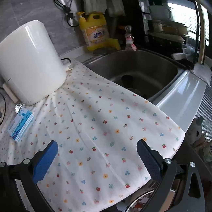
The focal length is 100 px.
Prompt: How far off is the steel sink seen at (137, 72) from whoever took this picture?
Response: 0.494 meters

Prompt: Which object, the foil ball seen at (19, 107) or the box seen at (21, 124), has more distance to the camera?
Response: The foil ball

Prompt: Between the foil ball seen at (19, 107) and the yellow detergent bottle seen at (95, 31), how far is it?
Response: 0.483 meters

